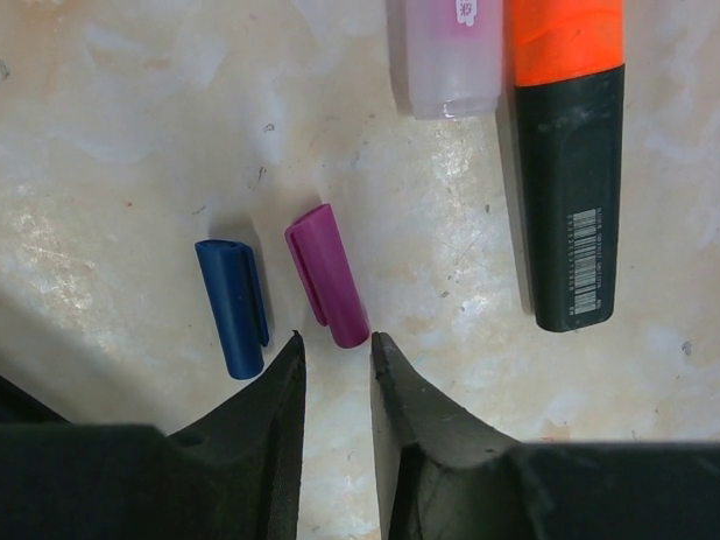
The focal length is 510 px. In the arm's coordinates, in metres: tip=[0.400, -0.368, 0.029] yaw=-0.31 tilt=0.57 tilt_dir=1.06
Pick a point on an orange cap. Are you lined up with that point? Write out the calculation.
Orange cap: at (567, 40)
Going straight down, the gripper lands at: (341, 345)
Gap right in the image ≈ 0.052 m
Gap up in the image ≈ 0.083 m
Image right, in the arm's axes = (cos(yaw), sin(yaw)) = (cos(-0.31), sin(-0.31)) = (0.952, -0.305)
Image up, in the arm's axes = (-sin(yaw), cos(yaw)) = (0.305, 0.952)
Move = gap right × image right + gap up × image up = 0.052 × (0.952, -0.305) + 0.083 × (0.305, 0.952) = (0.075, 0.063) m
Target = tip + move = (0.400, -0.368) + (0.075, 0.063) = (0.475, -0.305) m
Distance to move = √(0.075² + 0.063²) = 0.098 m
Lined up (within 0.02 m)? 0.098 ≥ 0.02, so no
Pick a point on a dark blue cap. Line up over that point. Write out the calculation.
Dark blue cap: at (228, 267)
Going straight down, the gripper lands at: (341, 345)
Gap right in the image ≈ -0.030 m
Gap up in the image ≈ 0.026 m
Image right, in the arm's axes = (cos(yaw), sin(yaw)) = (cos(-0.31), sin(-0.31)) = (0.952, -0.305)
Image up, in the arm's axes = (-sin(yaw), cos(yaw)) = (0.305, 0.952)
Move = gap right × image right + gap up × image up = -0.030 × (0.952, -0.305) + 0.026 × (0.305, 0.952) = (-0.021, 0.034) m
Target = tip + move = (0.400, -0.368) + (-0.021, 0.034) = (0.379, -0.334) m
Distance to move = √((-0.021)² + 0.034²) = 0.040 m
Lined up before the move (within 0.02 m)? 0.040 ≥ 0.02, so no
